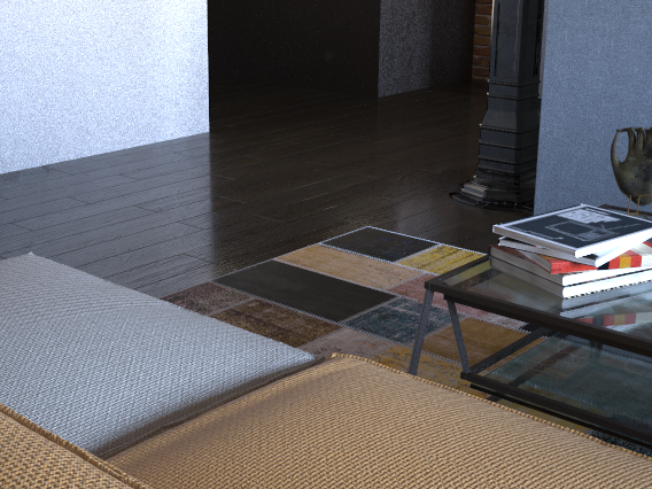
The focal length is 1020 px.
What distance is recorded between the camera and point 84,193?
13.6 ft

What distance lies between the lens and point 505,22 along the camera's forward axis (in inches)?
155

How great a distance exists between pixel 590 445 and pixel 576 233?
597mm

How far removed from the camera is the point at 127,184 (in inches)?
170

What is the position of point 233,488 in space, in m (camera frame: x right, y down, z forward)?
(-0.11, 0.29, 1.23)

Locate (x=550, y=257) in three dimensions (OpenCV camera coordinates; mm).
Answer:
(406, 23, 1900)

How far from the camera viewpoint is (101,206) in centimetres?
397

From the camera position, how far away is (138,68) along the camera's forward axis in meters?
4.96

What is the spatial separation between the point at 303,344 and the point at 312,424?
1.28 metres

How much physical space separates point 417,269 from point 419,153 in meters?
1.77

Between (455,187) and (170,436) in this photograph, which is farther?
(455,187)

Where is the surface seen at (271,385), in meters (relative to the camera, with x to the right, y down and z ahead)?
(-0.08, 0.22, 1.57)

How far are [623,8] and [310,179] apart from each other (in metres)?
1.52

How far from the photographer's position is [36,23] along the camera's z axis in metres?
4.44

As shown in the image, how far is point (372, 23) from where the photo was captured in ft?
21.1

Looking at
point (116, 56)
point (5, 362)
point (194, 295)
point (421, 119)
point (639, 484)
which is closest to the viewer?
point (639, 484)

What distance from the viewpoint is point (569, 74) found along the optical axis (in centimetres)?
363

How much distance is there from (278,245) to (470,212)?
839 millimetres

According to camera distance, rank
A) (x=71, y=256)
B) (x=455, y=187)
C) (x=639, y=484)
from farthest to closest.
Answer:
(x=455, y=187)
(x=71, y=256)
(x=639, y=484)

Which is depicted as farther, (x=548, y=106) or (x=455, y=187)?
(x=455, y=187)

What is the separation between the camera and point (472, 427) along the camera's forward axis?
1424 millimetres

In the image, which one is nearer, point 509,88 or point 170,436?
point 170,436

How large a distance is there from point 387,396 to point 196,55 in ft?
13.1
